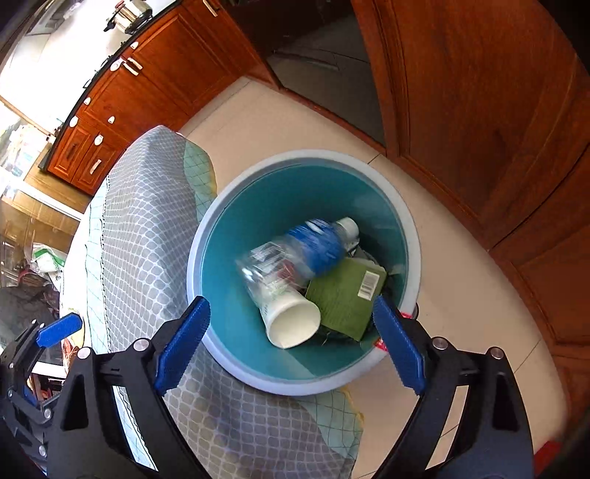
Work out how far pixel (357,83) is from pixel (311,150). Give it in mm. -> 342
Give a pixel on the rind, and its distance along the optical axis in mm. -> can't see any rind
Locate the bin and estimate the distance from the camera (mm). -> (411,235), 155 mm
Along the viewing direction, how far away is pixel (291,325)? Give it in mm. -> 261
Find a bottle. Give the pixel, then the depth in mm. -> (313,251), 264 mm
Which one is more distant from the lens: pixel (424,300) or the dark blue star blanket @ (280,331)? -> no dark blue star blanket in view
Do you have the cup in sight? -> yes
